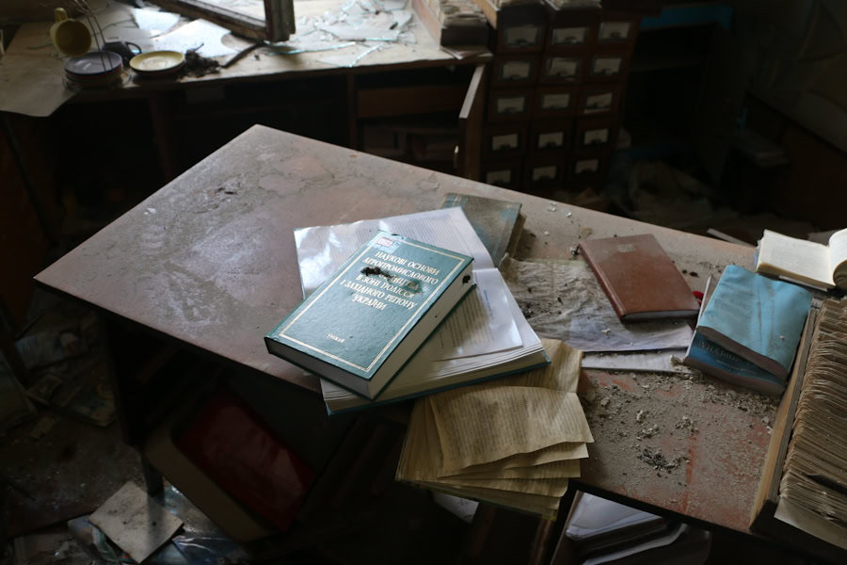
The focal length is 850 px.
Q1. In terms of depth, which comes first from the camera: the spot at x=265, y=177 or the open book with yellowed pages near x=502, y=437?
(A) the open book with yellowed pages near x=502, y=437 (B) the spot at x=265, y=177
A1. A

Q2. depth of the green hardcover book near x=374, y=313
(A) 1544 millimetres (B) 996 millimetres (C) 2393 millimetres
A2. B

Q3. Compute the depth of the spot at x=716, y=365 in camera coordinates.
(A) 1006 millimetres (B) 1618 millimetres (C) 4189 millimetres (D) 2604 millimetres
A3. A

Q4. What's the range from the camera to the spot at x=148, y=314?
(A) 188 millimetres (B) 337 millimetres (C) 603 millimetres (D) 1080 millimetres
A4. D

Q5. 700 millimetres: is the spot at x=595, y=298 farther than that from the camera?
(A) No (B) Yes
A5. B

